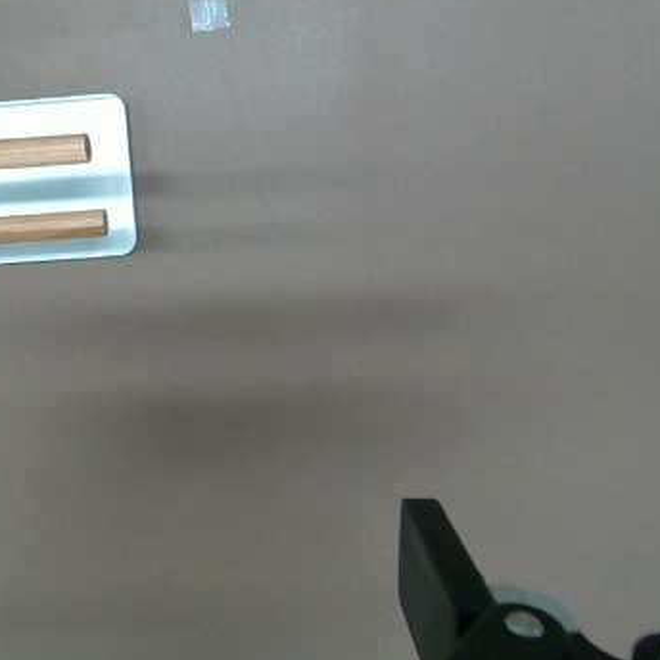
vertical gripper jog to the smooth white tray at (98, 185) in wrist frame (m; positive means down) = -0.063
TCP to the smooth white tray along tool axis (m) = 0.331
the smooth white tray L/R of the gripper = left
